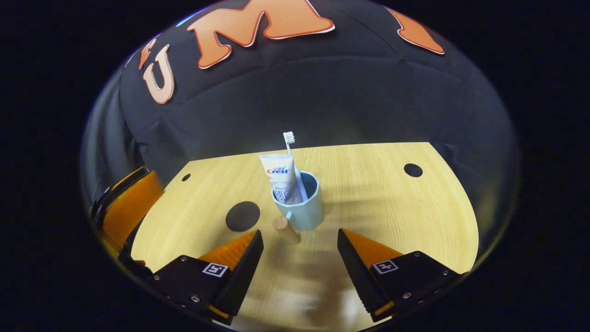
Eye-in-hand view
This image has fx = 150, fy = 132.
Find the depth of the cup near (304,210).
A: 5 inches
B: 8 inches
B
Give the 3D distance separating the spot at pixel (392,127) and the spot at pixel (297,96).
A: 7 inches
B: 11 inches
C: 18 inches
D: 30 inches
B
How long would a straight line from the cup near (304,210) to the spot at pixel (333,119) be?
A: 5 inches
B: 11 inches
B
does the spot at pixel (392,127) exceed 20 inches in distance from the camera
A: No
B: Yes
A
